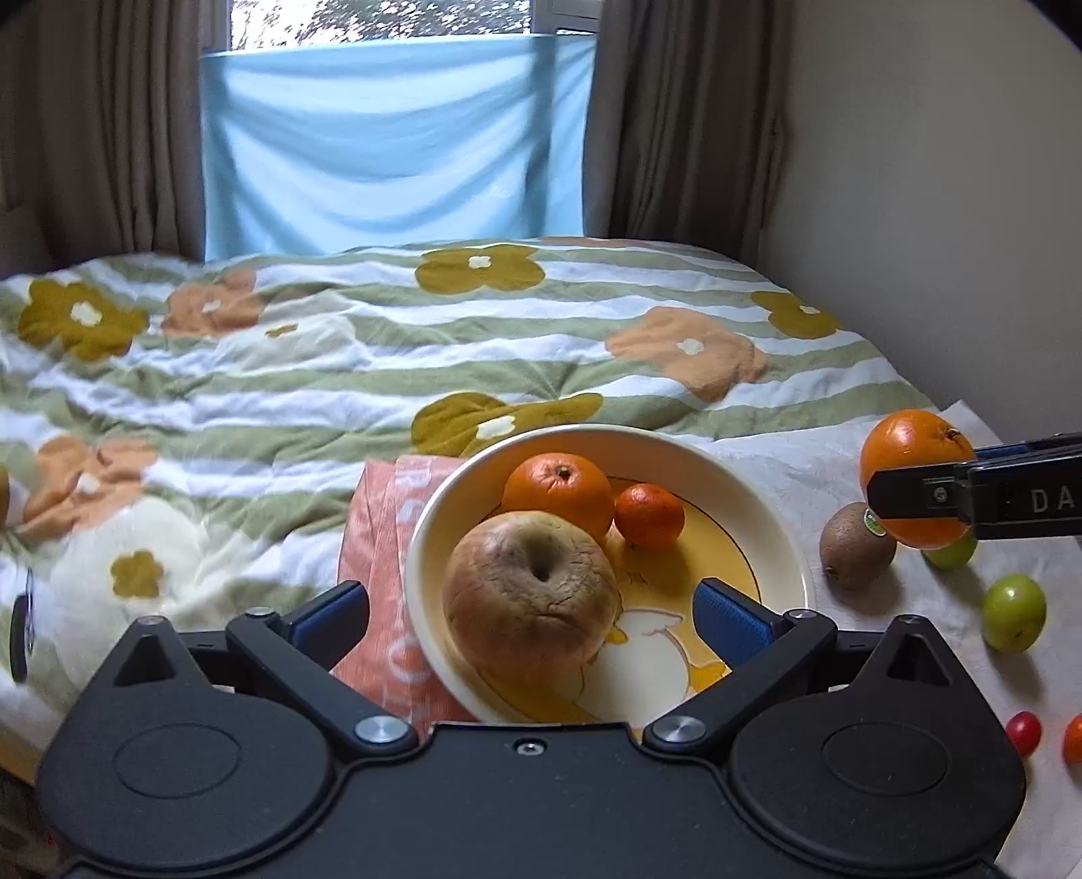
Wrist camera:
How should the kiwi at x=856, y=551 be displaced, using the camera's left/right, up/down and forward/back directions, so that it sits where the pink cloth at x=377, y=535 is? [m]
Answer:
0.271 m left, 0.012 m up, 0.017 m forward.
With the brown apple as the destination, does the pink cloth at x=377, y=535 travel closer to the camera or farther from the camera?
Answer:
Closer.
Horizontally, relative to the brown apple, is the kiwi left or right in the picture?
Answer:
Right.
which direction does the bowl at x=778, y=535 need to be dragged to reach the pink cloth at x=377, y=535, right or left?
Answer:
Left.
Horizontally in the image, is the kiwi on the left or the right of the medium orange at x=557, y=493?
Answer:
Right.
